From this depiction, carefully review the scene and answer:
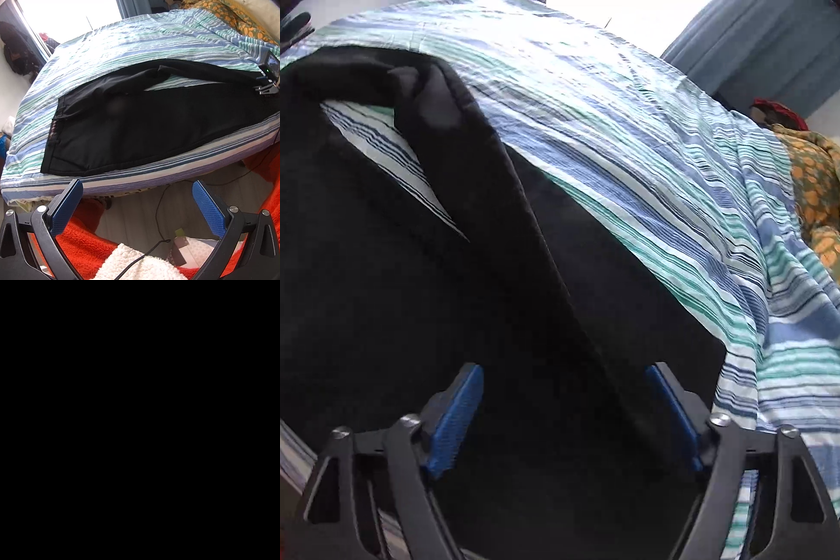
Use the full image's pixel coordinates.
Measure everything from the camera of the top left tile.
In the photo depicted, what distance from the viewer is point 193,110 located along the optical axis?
32.6 cm

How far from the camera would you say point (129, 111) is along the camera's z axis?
0.367 meters

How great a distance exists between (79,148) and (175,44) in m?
0.687

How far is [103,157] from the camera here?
1.018 feet

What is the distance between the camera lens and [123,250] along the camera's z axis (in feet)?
0.510

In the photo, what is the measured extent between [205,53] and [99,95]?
52.1 cm

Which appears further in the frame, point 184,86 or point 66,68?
point 66,68

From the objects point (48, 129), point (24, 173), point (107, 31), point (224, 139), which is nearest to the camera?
point (224, 139)

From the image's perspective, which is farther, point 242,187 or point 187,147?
point 242,187

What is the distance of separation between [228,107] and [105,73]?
19.40 inches

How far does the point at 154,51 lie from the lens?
1.800ft

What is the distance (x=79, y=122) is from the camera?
39.4 centimetres

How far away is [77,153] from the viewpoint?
334 mm

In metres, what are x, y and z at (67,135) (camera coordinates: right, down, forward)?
(-0.231, -0.015, 0.378)

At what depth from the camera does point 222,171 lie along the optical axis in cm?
68.3

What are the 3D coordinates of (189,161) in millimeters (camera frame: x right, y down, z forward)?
(108, 46, 272)

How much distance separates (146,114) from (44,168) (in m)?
0.350
